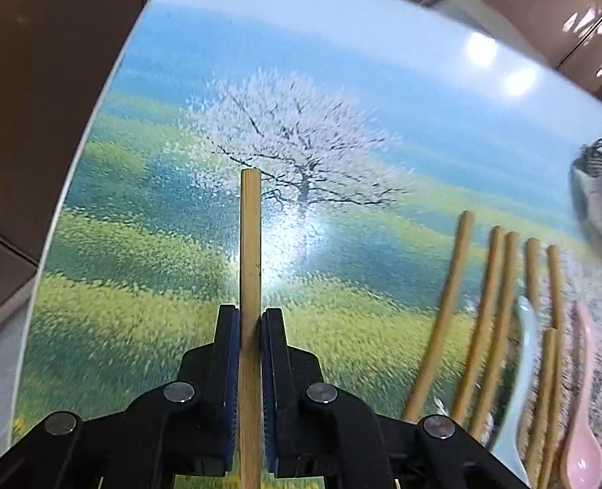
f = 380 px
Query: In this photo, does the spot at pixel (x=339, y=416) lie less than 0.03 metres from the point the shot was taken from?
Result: No.
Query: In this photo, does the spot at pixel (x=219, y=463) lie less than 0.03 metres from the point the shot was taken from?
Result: No.
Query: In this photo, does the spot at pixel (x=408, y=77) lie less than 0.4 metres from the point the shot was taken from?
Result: Yes.
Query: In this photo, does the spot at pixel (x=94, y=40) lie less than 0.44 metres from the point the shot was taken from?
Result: Yes.
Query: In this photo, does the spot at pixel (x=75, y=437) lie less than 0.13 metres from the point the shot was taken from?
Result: Yes.
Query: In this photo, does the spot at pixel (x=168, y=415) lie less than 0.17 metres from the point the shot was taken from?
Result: Yes.
